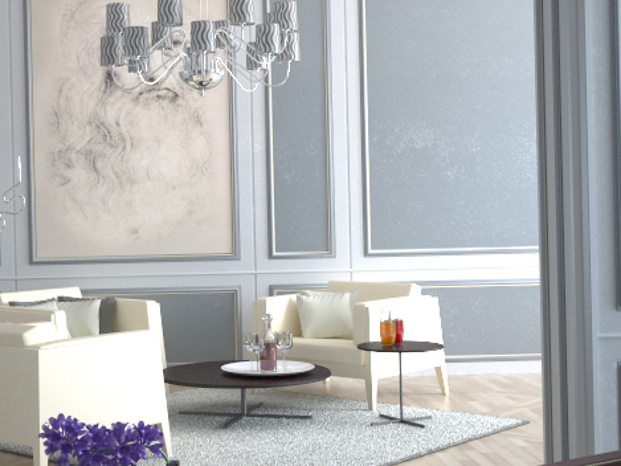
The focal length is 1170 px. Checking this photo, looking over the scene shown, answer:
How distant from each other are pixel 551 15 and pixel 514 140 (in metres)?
3.67

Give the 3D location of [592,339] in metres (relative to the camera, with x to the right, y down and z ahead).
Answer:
(0.85, 0.32, 3.70)

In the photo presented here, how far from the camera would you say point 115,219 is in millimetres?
7112

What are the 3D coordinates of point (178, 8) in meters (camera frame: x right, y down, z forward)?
(-0.61, -1.03, 5.33)

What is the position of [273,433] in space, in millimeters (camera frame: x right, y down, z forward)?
(-176, 936, 5520)

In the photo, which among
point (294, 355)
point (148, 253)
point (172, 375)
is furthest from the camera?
point (148, 253)

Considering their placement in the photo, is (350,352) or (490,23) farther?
(490,23)

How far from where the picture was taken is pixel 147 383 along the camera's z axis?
493cm

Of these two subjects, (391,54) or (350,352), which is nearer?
(350,352)

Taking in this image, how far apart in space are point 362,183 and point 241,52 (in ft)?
3.59

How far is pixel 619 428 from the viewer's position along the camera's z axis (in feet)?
12.2

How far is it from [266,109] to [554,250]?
359 cm

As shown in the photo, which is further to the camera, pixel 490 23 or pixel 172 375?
pixel 490 23

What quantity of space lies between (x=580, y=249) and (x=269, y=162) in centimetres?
369

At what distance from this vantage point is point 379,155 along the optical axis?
7308 millimetres

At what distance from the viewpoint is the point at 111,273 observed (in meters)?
7.12

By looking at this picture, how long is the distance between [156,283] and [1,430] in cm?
261

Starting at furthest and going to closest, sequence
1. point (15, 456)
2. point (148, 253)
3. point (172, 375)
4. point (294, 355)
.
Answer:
point (148, 253), point (294, 355), point (172, 375), point (15, 456)

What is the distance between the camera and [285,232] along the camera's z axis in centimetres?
724

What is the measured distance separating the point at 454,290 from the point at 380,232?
0.58 m

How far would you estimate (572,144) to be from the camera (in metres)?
3.70

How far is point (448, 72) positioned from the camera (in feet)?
24.1

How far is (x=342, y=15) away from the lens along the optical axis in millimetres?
7258
